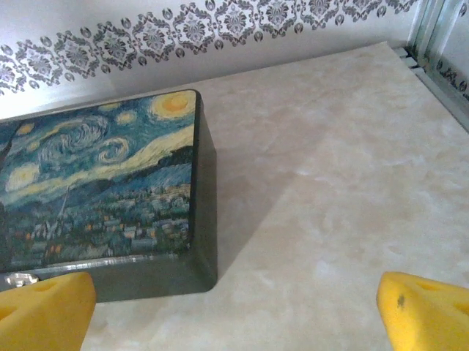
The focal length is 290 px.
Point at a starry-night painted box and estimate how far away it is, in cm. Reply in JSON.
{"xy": [108, 186], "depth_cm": 22.6}
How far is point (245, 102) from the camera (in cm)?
40.1
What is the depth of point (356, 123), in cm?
34.2
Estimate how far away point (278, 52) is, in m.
0.445
